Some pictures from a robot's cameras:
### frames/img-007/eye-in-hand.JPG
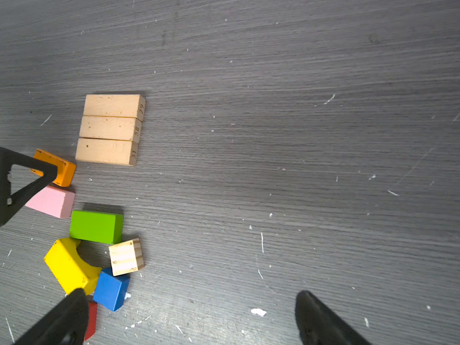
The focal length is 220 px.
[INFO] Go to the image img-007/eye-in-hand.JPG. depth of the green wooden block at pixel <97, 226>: 22 cm
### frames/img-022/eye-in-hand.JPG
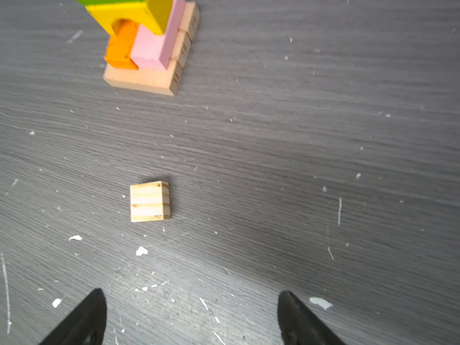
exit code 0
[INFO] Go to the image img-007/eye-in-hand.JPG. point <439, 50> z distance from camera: 21 cm
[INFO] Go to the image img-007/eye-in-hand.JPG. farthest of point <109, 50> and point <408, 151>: point <109, 50>
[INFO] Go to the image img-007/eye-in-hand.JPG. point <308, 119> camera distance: 22 cm
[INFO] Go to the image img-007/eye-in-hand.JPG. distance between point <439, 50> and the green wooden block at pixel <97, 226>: 34 cm
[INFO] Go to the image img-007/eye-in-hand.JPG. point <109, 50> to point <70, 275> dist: 25 cm
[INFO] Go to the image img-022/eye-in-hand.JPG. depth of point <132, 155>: 19 cm
